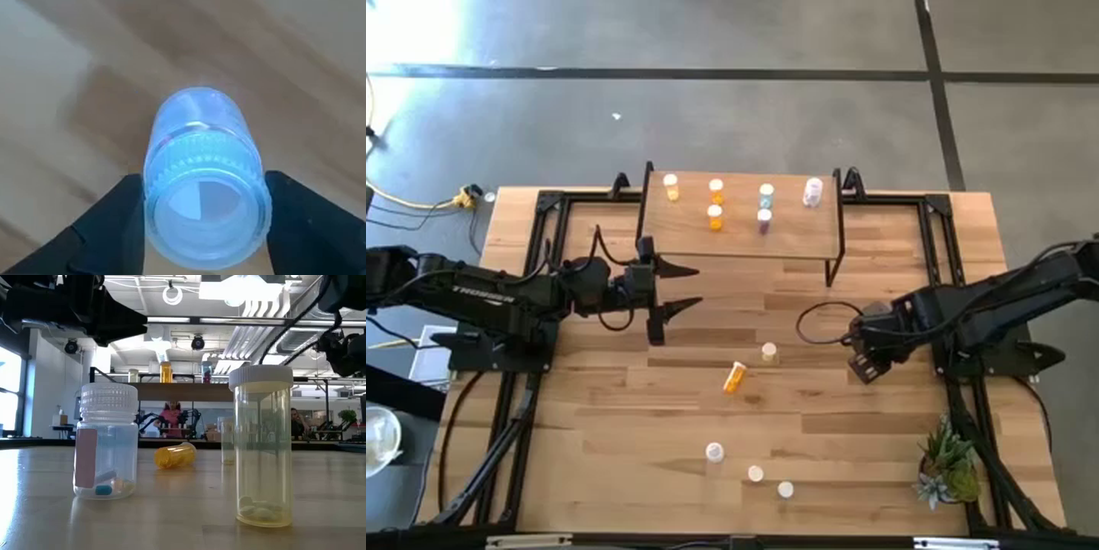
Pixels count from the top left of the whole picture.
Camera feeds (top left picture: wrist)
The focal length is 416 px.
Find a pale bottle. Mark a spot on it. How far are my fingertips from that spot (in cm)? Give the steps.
Where the fingertips would meet: pixel (206, 189), depth ≈ 10.9 cm
Pale bottle: pixel (200, 177), depth ≈ 9.0 cm
Ahead = object depth - fingertip depth = 9.0 - 10.9 = -1.9 cm
Right of the fingertips ≈ -0.3 cm
Down from the fingertips ≈ -0.6 cm
Distance = √(ahead² + right² + down²) = √((-1.9)² + (-0.3)² + (-0.6)²) = 2.0 cm
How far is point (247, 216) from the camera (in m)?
0.09
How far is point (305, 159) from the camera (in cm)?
16.1
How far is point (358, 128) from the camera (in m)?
0.15
